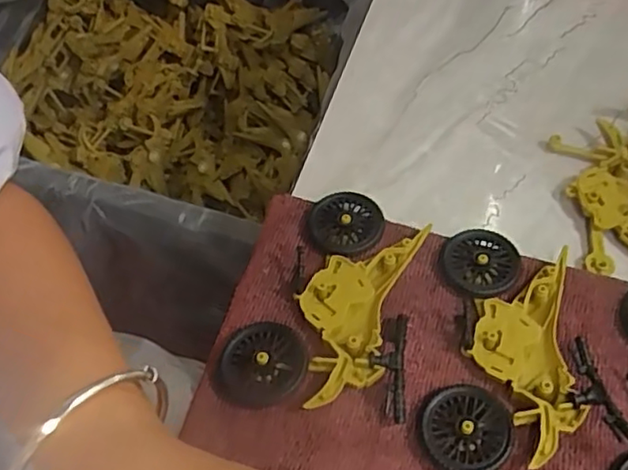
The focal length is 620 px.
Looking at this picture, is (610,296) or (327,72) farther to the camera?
(327,72)

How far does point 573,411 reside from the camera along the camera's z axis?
25.6 cm

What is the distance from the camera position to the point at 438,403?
0.262 m

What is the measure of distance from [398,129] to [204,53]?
447mm

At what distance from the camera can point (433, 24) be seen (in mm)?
426

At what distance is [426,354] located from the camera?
282 mm

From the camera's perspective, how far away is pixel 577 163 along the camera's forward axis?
347 mm

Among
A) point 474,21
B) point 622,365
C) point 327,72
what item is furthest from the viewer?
point 327,72

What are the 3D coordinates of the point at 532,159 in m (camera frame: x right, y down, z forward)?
(0.125, -0.043, 0.354)

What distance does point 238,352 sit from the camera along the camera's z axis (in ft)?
0.900

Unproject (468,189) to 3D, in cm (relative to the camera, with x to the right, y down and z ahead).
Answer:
(8.4, -2.5, 33.9)

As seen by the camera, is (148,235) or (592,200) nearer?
(592,200)

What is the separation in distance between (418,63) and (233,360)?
0.765ft

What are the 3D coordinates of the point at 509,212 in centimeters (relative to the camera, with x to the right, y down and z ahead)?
(10.5, -1.2, 33.3)

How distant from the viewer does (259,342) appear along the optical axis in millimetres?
276

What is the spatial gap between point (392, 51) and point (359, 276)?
0.601 feet

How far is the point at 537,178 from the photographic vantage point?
1.135 feet

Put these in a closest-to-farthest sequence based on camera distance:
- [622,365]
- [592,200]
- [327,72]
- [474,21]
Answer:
[622,365]
[592,200]
[474,21]
[327,72]

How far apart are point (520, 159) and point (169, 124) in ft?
1.564

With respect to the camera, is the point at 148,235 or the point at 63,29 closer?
the point at 148,235

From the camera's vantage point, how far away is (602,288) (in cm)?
30.0

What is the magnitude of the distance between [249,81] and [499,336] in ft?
1.660

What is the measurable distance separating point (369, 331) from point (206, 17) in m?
0.545
